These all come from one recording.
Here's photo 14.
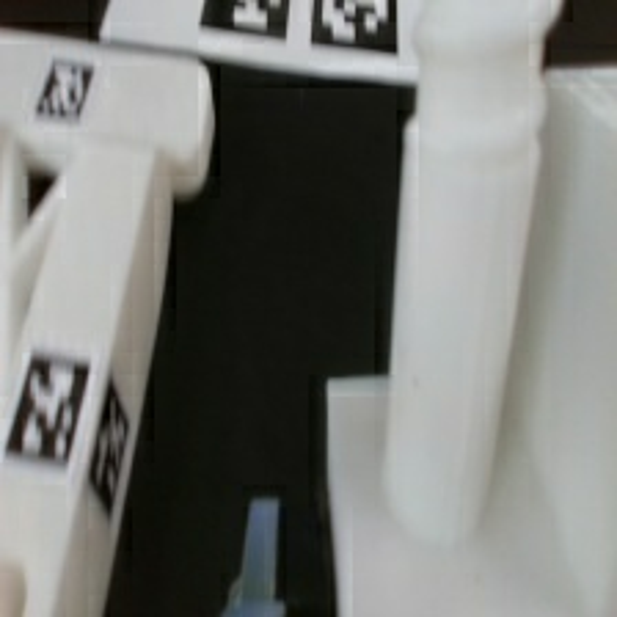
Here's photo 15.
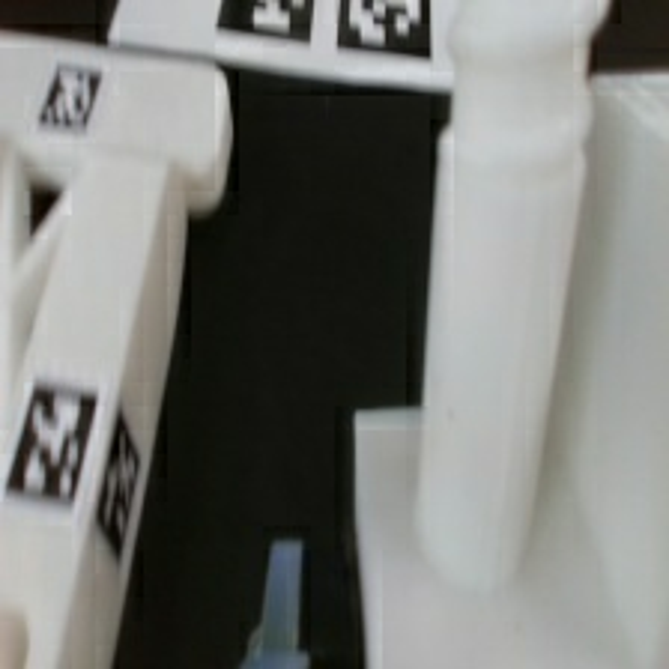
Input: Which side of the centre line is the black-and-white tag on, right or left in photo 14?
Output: Left
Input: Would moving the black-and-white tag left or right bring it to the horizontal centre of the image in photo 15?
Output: Right
